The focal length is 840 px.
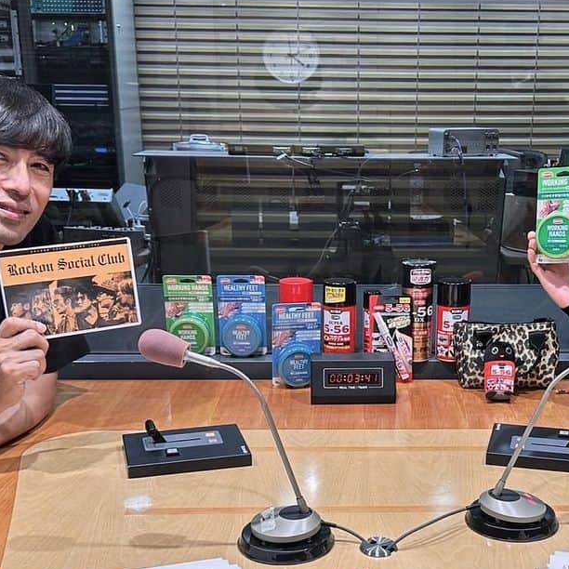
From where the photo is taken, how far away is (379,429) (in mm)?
1821

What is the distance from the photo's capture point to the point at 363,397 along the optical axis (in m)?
1.98

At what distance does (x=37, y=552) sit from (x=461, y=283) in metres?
1.24

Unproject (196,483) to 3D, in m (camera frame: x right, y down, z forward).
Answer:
(-0.17, 0.38, 1.60)

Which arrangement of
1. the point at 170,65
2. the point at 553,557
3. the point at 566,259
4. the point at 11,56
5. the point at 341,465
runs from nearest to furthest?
the point at 553,557 < the point at 341,465 < the point at 566,259 < the point at 11,56 < the point at 170,65

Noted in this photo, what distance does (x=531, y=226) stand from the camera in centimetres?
400

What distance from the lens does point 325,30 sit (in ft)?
18.1

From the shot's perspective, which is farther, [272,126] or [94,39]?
[272,126]

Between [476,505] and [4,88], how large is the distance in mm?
1288

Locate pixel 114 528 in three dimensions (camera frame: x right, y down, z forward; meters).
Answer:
(-0.29, 0.42, 1.44)

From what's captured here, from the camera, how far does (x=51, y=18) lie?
456cm

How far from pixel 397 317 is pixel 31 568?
111cm

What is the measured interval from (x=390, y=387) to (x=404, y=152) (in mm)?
3522

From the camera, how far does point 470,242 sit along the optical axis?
179 inches

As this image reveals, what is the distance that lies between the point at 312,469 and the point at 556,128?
15.1 feet

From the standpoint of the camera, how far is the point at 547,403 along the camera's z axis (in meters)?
1.94

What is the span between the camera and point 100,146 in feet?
15.3

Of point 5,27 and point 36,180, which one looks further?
point 5,27

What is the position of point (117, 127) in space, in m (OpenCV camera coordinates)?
(-0.94, -0.88, 4.93)

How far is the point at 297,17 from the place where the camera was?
5466mm

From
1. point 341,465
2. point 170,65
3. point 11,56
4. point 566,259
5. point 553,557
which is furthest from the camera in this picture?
point 170,65

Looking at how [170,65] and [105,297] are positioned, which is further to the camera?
[170,65]

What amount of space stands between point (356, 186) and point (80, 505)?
3545mm
